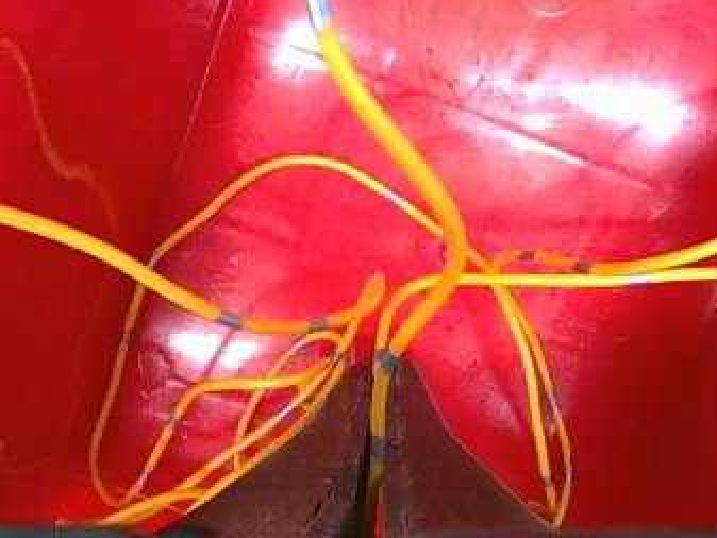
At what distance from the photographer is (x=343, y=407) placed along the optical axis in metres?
0.118

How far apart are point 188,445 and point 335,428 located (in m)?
0.080

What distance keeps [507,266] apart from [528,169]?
20mm

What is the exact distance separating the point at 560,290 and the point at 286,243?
5.7 cm

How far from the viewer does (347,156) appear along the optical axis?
0.551ft

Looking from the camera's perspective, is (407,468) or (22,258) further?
(22,258)

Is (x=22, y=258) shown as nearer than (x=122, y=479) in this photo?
Yes

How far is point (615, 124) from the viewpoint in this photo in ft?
0.524

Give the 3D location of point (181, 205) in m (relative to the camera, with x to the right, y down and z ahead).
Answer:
(-0.035, -0.013, 0.170)

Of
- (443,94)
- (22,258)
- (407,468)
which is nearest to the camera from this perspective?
(407,468)

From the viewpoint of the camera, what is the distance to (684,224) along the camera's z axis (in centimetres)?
16.2

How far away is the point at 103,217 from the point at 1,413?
1.42 inches

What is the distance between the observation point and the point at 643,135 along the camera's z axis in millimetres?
160

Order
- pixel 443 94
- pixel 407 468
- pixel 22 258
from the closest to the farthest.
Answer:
pixel 407 468 < pixel 22 258 < pixel 443 94

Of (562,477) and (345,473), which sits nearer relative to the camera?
(345,473)

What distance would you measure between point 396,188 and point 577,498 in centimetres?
7.7

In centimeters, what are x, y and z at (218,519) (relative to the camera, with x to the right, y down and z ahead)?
(-1.3, 2.4, 8.1)

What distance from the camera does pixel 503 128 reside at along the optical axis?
0.531ft

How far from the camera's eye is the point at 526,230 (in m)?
0.166

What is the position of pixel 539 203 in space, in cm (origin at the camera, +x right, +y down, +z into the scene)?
(3.6, -1.3, 16.4)

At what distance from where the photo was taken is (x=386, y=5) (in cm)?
15.8

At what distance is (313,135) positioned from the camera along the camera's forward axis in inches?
6.60
